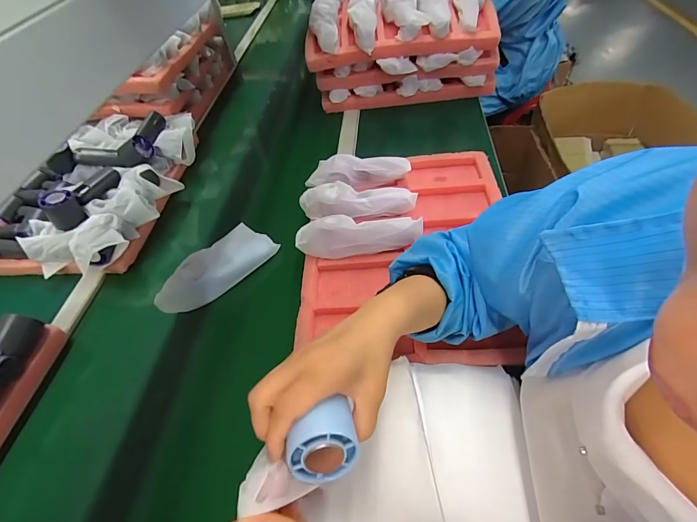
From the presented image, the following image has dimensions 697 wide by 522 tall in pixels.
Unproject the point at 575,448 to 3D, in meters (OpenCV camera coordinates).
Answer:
(0.175, 0.145, 0.276)

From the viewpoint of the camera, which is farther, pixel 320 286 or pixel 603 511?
pixel 320 286

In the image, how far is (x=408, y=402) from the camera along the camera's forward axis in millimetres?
392

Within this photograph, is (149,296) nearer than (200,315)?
No

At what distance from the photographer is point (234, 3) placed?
1585mm

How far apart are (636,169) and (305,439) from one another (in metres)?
0.292

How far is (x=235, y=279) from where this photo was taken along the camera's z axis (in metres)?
0.609

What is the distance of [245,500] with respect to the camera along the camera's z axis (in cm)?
22.9

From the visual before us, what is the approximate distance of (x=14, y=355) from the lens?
51.5 centimetres

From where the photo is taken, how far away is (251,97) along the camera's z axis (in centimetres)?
130.4

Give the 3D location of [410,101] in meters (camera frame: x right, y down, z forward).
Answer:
(0.159, -0.412, 0.923)

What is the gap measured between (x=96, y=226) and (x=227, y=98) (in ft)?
2.531

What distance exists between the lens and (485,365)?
0.445 meters

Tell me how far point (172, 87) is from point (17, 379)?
69.8 cm

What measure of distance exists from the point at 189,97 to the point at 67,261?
1.726ft

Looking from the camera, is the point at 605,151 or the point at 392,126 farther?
the point at 605,151

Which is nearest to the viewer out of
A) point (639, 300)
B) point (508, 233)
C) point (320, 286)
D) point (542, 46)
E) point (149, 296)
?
point (639, 300)

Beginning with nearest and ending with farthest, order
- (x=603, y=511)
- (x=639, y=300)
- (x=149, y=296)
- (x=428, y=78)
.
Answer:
1. (x=639, y=300)
2. (x=603, y=511)
3. (x=149, y=296)
4. (x=428, y=78)

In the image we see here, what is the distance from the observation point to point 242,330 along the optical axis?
59.1 cm

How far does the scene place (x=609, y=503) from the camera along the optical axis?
9.52 inches

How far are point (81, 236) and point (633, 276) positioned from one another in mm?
751

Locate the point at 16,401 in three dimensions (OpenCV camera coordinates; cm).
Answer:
(-47.0, 19.9, 50.7)

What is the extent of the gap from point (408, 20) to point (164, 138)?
59.7 cm
